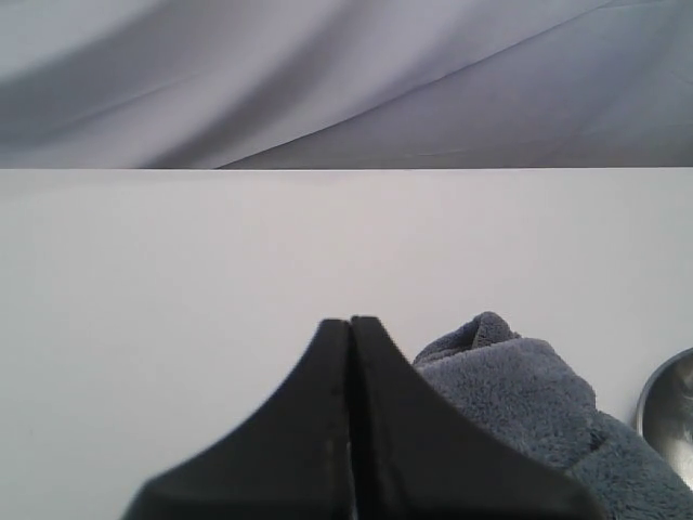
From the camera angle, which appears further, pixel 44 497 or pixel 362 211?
pixel 362 211

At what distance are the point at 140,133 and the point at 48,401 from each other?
2.645 feet

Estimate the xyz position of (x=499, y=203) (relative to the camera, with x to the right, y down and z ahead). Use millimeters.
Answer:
(174, -37, 600)

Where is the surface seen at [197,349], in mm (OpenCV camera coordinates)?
(-110, 85, 400)

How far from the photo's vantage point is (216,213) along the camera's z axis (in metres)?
0.59

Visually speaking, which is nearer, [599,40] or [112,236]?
[112,236]

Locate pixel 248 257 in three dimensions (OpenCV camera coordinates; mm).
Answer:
(-92, 20, 510)

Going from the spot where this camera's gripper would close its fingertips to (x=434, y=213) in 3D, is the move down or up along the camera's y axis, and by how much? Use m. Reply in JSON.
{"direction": "up", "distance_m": 0.056}

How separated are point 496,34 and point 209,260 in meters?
0.75

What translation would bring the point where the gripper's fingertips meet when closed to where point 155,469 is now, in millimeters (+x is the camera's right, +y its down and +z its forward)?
(-111, 103, 191)

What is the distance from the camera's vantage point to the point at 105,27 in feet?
3.17

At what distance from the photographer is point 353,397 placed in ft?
0.33

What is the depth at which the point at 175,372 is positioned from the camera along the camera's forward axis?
37.7cm

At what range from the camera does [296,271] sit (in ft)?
1.60

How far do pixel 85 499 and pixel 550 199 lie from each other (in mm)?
522

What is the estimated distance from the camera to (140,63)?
3.281 feet

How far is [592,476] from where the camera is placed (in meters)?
0.21

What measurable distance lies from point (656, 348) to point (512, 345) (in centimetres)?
18.2

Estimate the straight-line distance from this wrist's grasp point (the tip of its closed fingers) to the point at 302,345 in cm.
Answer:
28.8

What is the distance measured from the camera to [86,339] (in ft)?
1.35

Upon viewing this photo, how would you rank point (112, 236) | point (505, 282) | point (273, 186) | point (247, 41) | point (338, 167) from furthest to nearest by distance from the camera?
point (338, 167) > point (247, 41) > point (273, 186) > point (112, 236) > point (505, 282)

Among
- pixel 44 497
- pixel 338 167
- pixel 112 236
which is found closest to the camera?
pixel 44 497

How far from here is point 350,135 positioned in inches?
43.30

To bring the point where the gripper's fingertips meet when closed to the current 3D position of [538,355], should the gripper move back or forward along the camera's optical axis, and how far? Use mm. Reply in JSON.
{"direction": "forward", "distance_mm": 157}

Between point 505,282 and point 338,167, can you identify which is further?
point 338,167

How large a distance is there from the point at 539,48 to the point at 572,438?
0.94 meters

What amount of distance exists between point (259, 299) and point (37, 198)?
34.7 cm
